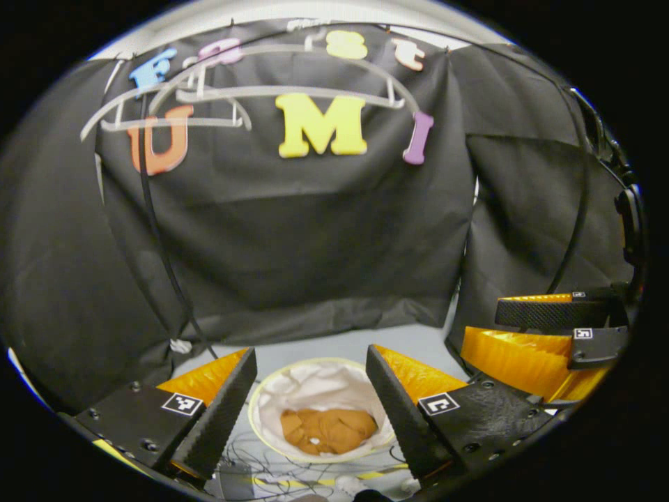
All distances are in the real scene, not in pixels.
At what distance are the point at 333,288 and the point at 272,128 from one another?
81.9 centimetres

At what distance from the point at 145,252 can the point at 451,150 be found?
4.506 ft

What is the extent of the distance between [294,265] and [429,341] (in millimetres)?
876

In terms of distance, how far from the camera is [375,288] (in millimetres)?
1103

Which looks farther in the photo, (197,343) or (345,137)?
(197,343)

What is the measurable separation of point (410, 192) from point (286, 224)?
51.5cm

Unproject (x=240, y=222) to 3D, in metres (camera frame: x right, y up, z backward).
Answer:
(-0.344, 0.123, -0.775)

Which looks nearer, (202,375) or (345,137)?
(202,375)

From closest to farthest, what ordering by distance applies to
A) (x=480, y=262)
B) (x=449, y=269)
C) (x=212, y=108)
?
1. (x=212, y=108)
2. (x=480, y=262)
3. (x=449, y=269)

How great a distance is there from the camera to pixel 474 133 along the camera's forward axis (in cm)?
66.1

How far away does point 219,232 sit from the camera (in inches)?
30.50

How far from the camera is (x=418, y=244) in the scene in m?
0.970

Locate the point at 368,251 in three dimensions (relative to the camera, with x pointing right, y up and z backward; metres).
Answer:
(0.151, -0.001, -0.983)

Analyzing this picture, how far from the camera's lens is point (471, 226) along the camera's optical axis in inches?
35.88

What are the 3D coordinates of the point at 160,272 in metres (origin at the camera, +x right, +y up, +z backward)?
(-0.772, -0.107, -0.779)

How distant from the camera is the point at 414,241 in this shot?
96.6cm

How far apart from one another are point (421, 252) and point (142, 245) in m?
1.252

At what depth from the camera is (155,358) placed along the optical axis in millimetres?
774

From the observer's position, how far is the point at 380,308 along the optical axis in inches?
45.55

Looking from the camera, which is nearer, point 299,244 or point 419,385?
point 419,385

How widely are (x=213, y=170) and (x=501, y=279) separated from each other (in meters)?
1.228

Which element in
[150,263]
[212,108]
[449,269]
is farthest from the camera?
[449,269]

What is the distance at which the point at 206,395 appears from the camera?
7.3cm
